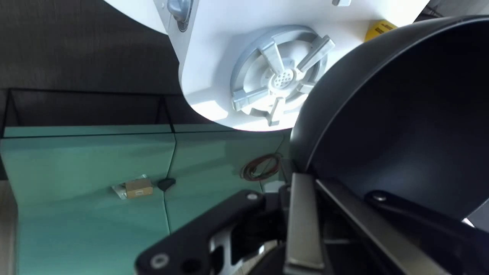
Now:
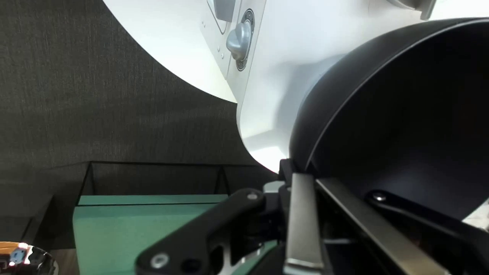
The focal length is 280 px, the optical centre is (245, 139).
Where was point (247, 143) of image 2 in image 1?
[188, 98]
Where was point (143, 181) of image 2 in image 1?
[76, 110]
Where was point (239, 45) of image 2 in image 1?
[179, 9]
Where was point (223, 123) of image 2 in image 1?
[162, 50]
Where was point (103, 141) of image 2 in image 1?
[22, 65]
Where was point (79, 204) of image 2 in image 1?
[5, 136]
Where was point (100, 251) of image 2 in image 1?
[38, 181]
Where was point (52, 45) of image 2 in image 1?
out of view
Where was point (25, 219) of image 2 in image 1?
out of view
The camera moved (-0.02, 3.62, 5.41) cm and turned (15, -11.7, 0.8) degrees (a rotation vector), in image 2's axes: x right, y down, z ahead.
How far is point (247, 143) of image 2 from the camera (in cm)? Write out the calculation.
In image 1: (188, 98)
Lens distortion: small
Corrected for the turn = (188, 98) rotated by (-15, 11.7, -0.8) degrees = (246, 172)
Shift in y = 172 - 143 = 29 px
Pixels from centre = 172 - 139 = 33 px
Depth = (focal length * move down - pixels from centre * move ahead) / shift = (280 * 3.62 - 33 * 5.41) / 29 = (1013.6 - 178.53) / 29 = 835.07 / 29 = 28.8 cm
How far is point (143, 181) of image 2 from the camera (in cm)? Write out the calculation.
In image 1: (76, 110)
Lens distortion: small
Corrected for the turn = (76, 110) rotated by (-15, 11.7, -0.8) degrees = (146, 185)
Shift in y = 185 - 181 = 4 px, too small to triangulate
Depth ~ 171.6 cm
